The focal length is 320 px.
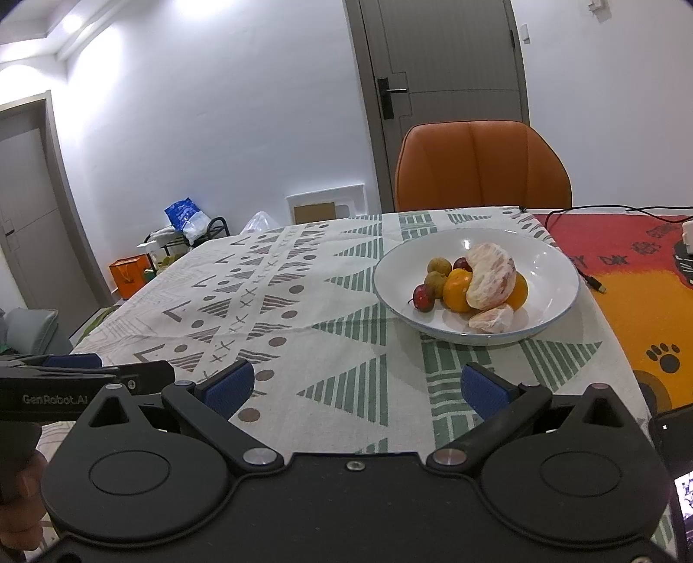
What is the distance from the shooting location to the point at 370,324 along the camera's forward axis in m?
0.313

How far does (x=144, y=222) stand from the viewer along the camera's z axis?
6.633ft

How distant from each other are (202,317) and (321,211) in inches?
58.95

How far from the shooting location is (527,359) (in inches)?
9.18

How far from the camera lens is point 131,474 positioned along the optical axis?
4.2 centimetres

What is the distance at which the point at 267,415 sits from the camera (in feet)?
0.757

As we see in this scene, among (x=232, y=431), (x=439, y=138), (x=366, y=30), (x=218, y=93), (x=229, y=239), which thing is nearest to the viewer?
(x=232, y=431)

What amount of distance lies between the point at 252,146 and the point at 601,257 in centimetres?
181.4

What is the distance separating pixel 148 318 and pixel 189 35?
198.9 cm

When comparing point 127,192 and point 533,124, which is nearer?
point 533,124

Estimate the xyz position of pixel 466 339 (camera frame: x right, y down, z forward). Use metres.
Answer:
(0.082, 0.039, 0.228)

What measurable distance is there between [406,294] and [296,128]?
63.31 inches

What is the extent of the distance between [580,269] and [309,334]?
0.335m

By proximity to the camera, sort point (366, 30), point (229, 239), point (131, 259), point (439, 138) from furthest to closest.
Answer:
1. point (131, 259)
2. point (366, 30)
3. point (439, 138)
4. point (229, 239)

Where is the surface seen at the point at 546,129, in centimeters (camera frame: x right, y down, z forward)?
(92.4, -75.8, 123.5)

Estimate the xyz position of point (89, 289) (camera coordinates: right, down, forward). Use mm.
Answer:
(-2300, 30, 2086)

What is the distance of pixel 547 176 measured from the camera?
2.272 feet

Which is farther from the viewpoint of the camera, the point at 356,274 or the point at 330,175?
the point at 330,175

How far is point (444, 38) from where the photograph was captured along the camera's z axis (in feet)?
4.146

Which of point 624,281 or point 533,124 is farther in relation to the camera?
point 533,124

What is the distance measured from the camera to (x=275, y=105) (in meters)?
1.561

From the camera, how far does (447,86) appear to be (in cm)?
139.9

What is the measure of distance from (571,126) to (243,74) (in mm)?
1698
